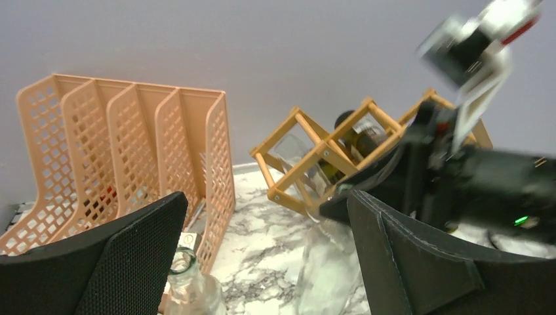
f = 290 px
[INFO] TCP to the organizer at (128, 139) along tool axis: 26.3cm.
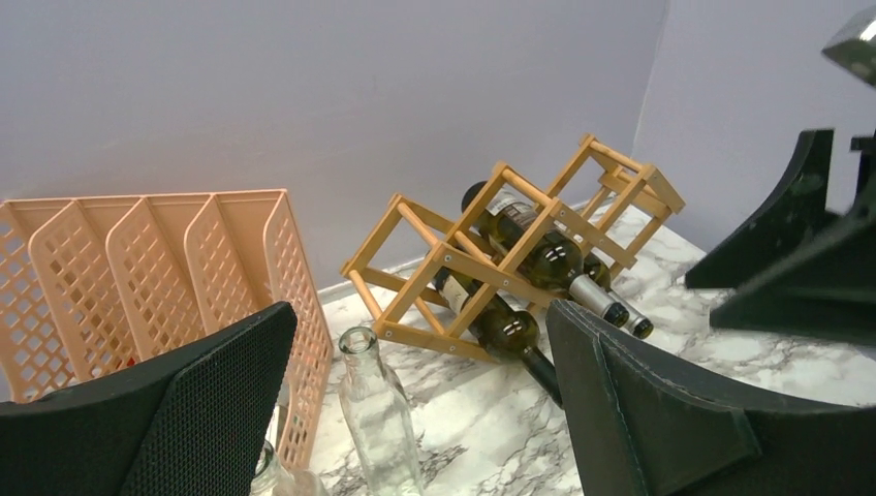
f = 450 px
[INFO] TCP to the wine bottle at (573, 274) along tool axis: 24.3cm.
